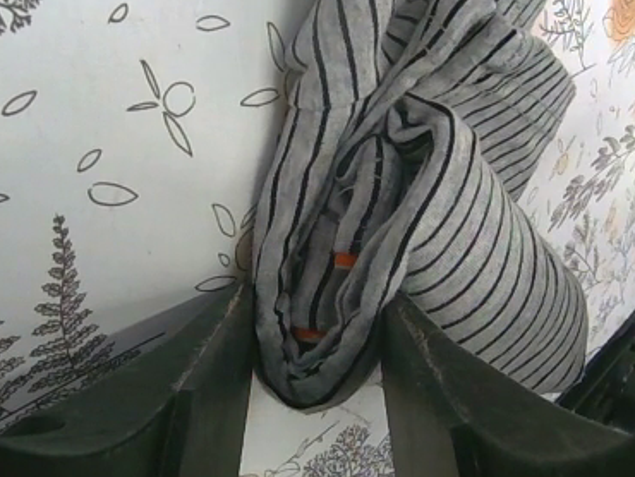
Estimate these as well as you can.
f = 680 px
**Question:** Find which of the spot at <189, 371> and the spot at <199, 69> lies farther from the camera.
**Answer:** spot at <199, 69>

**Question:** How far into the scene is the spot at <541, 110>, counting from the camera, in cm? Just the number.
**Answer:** 17.5

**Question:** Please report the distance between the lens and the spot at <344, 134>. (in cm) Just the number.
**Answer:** 14.0

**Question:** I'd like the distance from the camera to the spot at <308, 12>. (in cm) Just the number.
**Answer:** 13.8

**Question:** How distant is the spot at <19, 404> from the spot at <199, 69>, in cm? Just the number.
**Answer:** 6.7

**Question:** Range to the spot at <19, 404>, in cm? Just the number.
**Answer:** 11.8

